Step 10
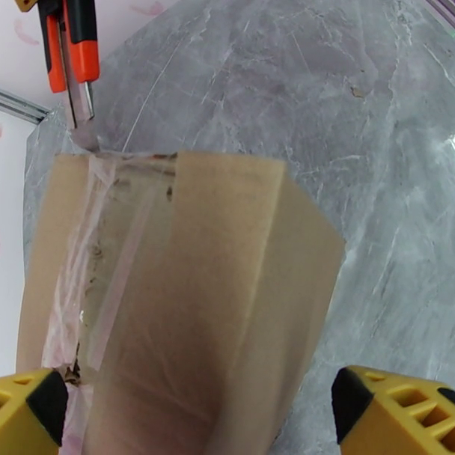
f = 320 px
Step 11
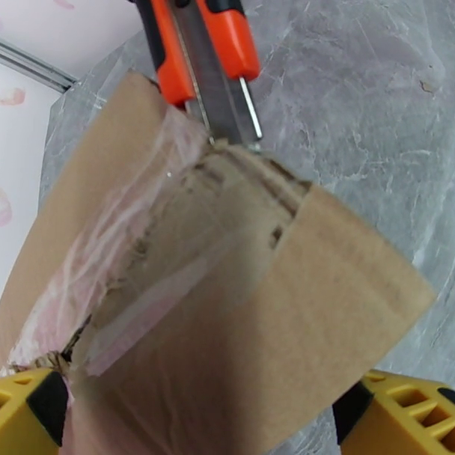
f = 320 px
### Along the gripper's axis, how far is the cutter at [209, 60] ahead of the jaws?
1.3 in

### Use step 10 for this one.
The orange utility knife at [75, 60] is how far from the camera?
4.6 in

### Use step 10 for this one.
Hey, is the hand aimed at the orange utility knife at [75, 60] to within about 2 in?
No

